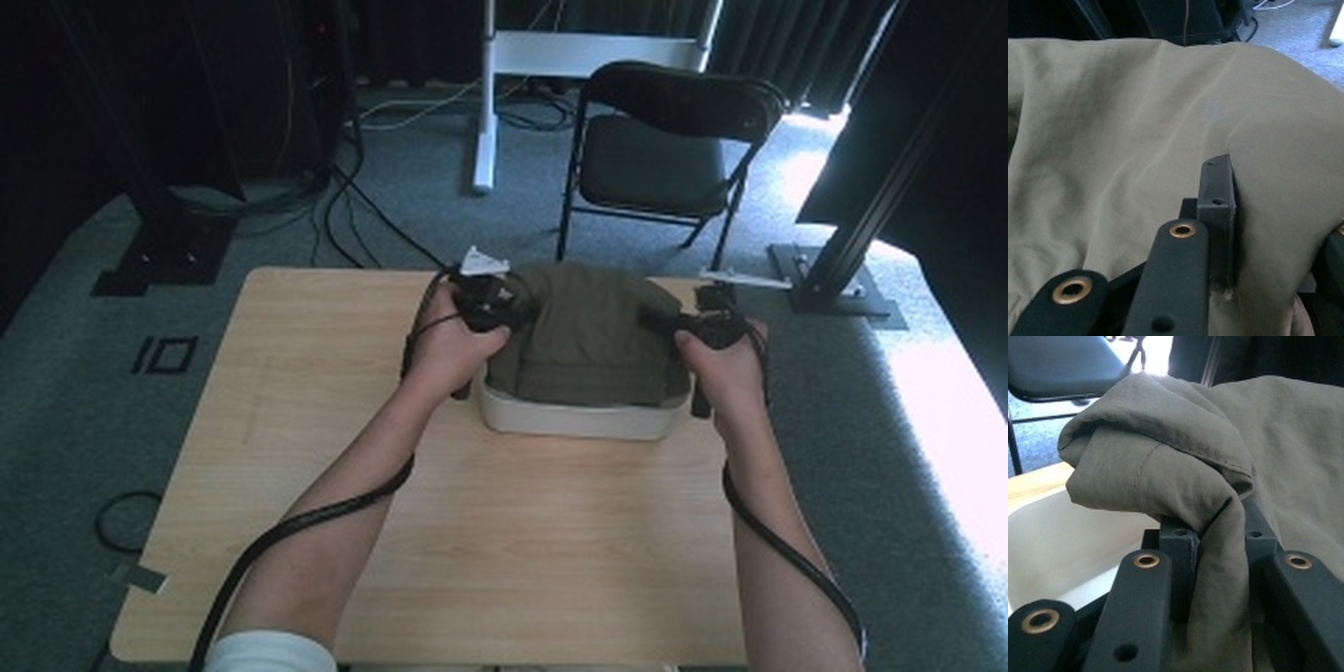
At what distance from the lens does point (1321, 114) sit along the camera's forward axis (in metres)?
0.09

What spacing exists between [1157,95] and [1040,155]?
0.216ft

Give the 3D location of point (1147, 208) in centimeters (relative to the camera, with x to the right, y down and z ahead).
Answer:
(-1.2, 1.8, 14.2)

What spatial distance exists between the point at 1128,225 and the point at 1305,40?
159.8 cm

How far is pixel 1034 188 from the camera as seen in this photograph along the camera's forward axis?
0.535 ft

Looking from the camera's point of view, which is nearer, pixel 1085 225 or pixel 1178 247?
pixel 1178 247

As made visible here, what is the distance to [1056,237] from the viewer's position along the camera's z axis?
0.15 metres

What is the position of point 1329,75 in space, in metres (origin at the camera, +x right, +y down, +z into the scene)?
(0.640, -0.388, 1.238)

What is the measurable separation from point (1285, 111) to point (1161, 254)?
57 millimetres

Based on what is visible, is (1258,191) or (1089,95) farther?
(1089,95)

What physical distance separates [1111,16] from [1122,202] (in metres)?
1.45

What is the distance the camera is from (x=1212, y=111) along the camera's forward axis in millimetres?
132

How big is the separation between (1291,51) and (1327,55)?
0.19 meters

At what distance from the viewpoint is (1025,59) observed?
0.17 meters

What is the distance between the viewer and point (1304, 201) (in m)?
0.08

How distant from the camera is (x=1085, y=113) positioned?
17.4cm

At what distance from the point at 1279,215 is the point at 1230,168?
21mm

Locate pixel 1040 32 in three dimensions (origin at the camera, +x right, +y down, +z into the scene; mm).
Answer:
(-539, -548, 1343)

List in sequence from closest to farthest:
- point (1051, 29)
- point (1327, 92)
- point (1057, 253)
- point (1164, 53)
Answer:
point (1327, 92), point (1057, 253), point (1164, 53), point (1051, 29)

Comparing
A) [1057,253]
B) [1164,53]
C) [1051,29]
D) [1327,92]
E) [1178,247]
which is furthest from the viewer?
[1051,29]

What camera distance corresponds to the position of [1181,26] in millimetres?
1428

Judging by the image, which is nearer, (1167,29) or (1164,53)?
(1164,53)

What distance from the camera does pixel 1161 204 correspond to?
13.9cm
